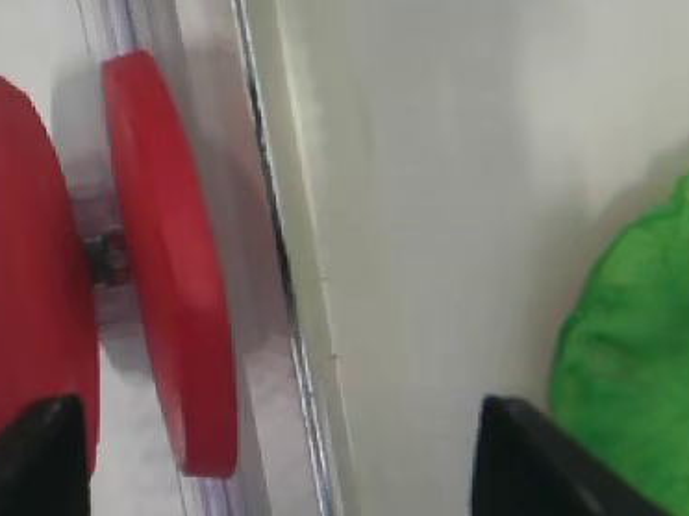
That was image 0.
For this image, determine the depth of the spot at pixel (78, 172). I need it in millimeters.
215 mm.
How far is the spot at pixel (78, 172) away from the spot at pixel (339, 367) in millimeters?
81 mm.
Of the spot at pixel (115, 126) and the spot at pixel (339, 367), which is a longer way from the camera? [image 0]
The spot at pixel (339, 367).
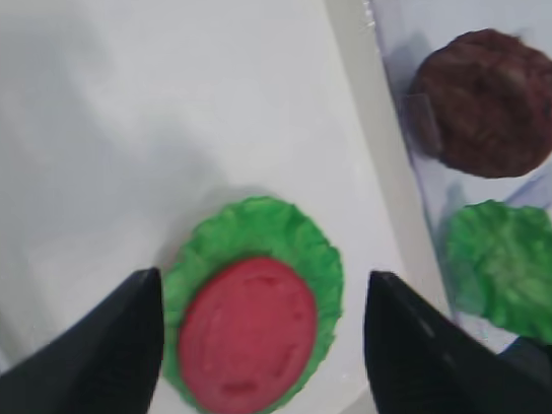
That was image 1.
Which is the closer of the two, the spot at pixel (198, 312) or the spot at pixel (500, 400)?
The spot at pixel (500, 400).
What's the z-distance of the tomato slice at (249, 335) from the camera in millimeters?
259 mm.
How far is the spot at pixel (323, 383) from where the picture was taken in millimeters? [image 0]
229 mm.
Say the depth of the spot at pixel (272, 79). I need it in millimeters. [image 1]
276 mm.
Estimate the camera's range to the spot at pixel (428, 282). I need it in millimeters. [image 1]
356 mm.
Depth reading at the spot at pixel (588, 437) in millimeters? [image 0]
216 mm.
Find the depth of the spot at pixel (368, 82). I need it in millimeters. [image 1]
301 mm.
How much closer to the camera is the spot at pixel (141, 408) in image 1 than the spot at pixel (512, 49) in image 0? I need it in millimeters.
114 mm.
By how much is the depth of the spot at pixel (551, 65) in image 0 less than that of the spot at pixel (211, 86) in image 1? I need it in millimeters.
34 mm.
